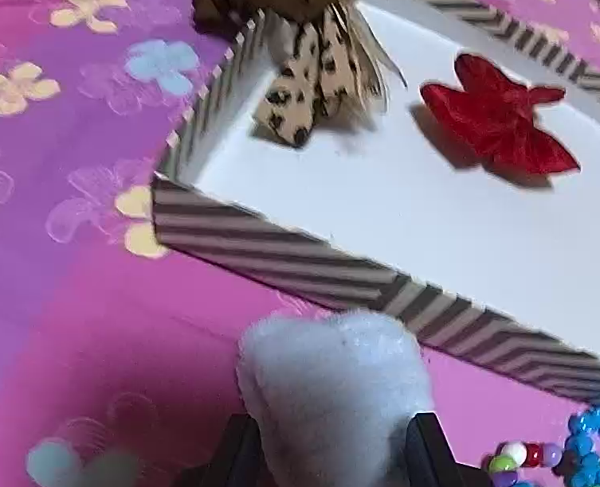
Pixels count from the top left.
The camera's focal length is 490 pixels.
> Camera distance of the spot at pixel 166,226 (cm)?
15.9 cm.
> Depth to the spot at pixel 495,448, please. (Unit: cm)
15.7 cm.
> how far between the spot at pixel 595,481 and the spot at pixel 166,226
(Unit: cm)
18.7 cm.
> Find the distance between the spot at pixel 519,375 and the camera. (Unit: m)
0.168 m.
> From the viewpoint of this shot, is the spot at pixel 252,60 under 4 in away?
Nope.
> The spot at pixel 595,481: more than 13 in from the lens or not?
Nope.
